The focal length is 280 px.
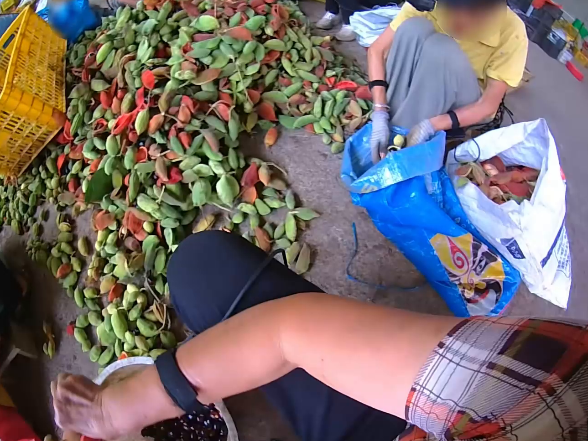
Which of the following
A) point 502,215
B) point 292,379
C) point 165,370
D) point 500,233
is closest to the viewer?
point 165,370

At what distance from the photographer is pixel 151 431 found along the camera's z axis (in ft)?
1.581

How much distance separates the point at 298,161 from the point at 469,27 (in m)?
0.722

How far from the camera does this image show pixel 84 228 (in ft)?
2.563

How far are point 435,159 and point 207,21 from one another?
0.834 meters

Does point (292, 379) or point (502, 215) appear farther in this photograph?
point (502, 215)

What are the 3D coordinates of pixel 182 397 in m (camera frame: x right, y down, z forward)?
(-0.101, 0.161, 0.203)

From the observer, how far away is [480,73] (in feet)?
2.078

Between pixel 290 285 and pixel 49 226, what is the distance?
0.997 metres

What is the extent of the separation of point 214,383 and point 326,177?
2.647 feet

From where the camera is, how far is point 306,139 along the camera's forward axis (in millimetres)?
1014

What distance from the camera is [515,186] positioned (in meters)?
0.700

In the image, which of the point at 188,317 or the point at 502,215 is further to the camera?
the point at 502,215

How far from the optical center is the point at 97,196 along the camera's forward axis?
0.711 m

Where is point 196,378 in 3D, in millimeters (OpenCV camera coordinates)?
(-88, 143, 214)

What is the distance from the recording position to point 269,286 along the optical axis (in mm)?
308

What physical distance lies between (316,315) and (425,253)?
2.095 feet

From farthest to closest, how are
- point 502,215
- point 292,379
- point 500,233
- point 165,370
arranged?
point 500,233, point 502,215, point 292,379, point 165,370

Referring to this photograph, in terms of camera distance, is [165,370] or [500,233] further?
[500,233]

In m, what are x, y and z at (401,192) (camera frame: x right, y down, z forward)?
(0.274, -0.070, 0.680)

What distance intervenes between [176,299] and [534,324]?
1.132 ft

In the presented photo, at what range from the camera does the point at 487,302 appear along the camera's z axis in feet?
2.335

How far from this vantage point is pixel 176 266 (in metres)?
0.313
